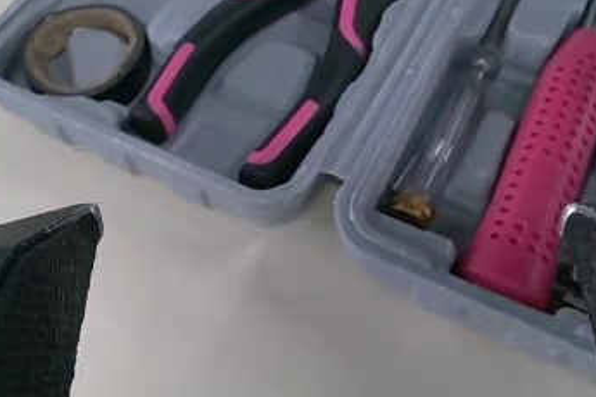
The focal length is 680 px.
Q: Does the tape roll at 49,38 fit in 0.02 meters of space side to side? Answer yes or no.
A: No.
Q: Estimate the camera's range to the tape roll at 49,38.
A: Approximately 231 millimeters.
